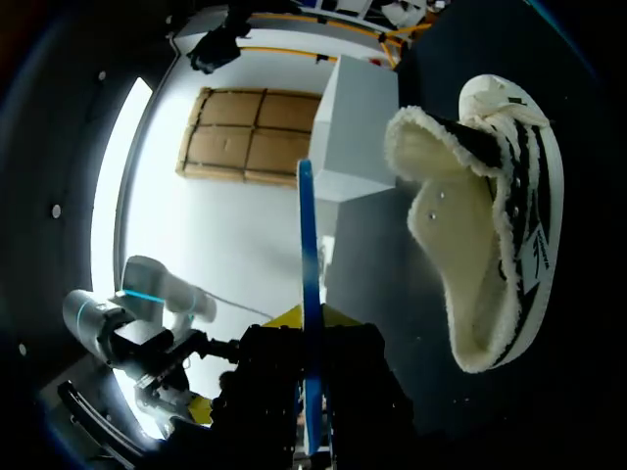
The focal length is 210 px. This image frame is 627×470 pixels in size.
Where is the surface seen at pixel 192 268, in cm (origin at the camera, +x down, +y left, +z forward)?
(28.8, 95.9, 143.3)

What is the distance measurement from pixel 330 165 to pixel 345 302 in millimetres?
369

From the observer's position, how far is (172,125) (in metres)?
1.36

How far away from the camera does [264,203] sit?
1512 millimetres

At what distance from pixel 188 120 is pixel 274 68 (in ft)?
3.02

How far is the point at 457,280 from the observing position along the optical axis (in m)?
0.13

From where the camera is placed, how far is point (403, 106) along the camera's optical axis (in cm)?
33.5

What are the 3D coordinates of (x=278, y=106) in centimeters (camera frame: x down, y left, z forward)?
(-98.5, 27.2, 139.3)

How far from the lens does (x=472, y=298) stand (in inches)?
5.09

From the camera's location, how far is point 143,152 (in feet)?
4.32

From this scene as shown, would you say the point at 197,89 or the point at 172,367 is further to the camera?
the point at 197,89

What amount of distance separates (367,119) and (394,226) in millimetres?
207

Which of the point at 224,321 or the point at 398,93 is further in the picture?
the point at 224,321

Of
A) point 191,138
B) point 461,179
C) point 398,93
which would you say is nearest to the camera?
point 461,179

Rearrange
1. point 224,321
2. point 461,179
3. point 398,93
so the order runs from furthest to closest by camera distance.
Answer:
1. point 224,321
2. point 398,93
3. point 461,179

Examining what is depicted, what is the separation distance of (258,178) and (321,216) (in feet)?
1.81

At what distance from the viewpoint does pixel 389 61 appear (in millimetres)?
1464

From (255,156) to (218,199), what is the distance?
1.406ft

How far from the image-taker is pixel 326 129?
25.54 inches

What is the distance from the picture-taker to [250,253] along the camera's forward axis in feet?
4.94

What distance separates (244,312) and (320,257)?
764mm

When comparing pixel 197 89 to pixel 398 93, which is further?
pixel 197 89

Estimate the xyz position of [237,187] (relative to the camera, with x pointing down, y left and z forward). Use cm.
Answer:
(-34.1, 57.6, 147.9)
